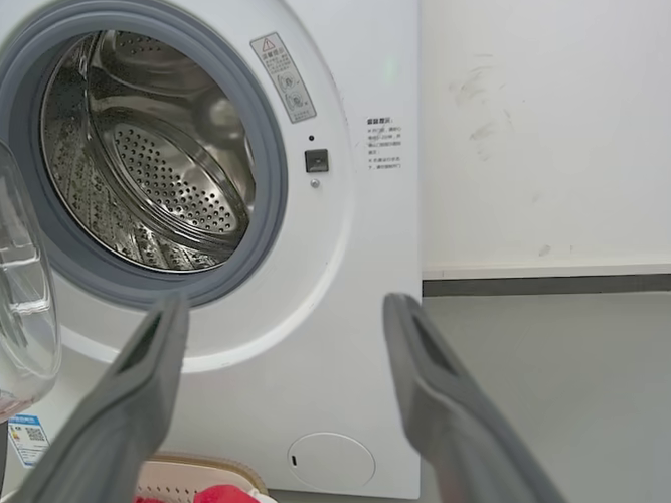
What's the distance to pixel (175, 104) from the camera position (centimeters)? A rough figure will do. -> 85 centimeters
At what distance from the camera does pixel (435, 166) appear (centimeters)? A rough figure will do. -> 107 centimeters
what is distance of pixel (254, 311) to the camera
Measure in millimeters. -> 562 millimeters
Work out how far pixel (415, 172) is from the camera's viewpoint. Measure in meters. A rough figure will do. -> 0.46 meters
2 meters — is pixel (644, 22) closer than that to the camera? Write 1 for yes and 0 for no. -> 1
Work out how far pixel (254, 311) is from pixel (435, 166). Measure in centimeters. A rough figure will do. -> 63 centimeters
